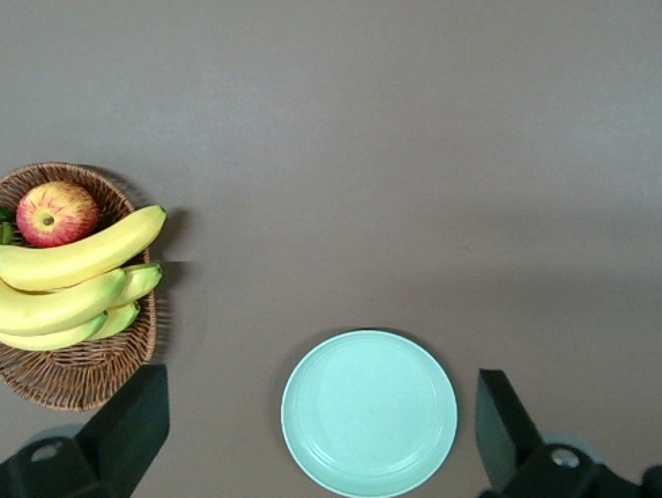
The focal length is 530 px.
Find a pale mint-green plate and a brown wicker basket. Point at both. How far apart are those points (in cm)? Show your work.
Pale mint-green plate: at (369, 405), depth ≈ 61.0 cm
Brown wicker basket: at (74, 378), depth ≈ 60.7 cm
Difference across the image ≈ 34.5 cm
Depth difference = 61.0 - 60.7 = 0.3 cm
Distance = √(difference across the image² + depth difference²) = √(34.5² + 0.3²) = 34.5 cm
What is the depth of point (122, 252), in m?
0.532
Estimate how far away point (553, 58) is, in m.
0.578
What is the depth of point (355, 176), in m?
0.593
